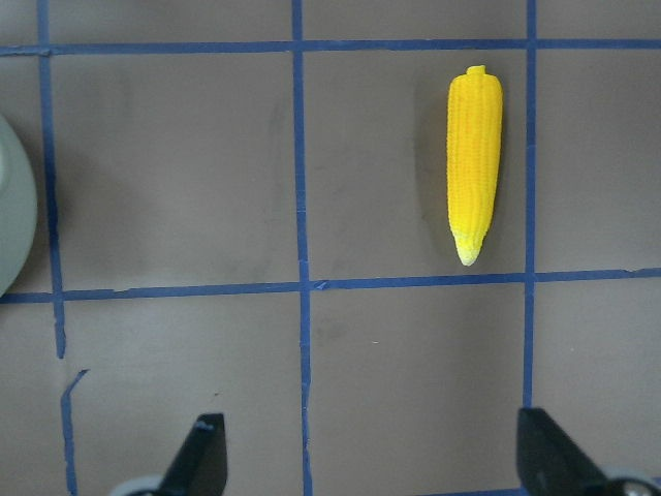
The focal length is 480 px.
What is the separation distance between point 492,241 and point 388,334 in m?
0.144

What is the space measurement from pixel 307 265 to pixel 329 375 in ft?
0.388

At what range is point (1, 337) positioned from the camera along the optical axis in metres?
0.475

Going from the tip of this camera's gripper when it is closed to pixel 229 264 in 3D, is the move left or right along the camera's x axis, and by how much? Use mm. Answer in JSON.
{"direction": "left", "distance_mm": 115}

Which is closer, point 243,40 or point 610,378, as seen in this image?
point 243,40

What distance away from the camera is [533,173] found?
1.613ft

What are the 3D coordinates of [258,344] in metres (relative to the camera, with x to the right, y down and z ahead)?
(-0.075, 0.097, 0.491)

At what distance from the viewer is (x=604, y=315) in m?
0.511

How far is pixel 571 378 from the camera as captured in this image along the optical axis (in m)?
0.516

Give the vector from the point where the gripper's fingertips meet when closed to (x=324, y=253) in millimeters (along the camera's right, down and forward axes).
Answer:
(-19, -54, 326)

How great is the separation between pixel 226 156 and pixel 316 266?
0.140 meters

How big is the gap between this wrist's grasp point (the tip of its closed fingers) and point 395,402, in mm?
365

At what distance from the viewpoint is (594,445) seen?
525 mm

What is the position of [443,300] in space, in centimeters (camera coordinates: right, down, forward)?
(11.6, 5.2, 49.9)

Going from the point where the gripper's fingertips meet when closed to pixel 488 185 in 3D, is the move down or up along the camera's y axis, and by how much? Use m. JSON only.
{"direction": "up", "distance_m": 0.118}

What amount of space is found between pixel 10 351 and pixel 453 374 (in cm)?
45.2

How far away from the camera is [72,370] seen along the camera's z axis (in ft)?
1.582

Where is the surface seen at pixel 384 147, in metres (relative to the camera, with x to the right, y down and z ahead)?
(0.053, -0.102, 0.480)

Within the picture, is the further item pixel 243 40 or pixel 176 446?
pixel 176 446

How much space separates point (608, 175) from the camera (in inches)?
19.54

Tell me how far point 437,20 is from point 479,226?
208 millimetres

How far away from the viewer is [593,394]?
1.703ft

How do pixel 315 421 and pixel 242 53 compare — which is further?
pixel 315 421

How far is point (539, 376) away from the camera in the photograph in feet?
1.684

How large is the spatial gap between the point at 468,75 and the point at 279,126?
18.4 centimetres
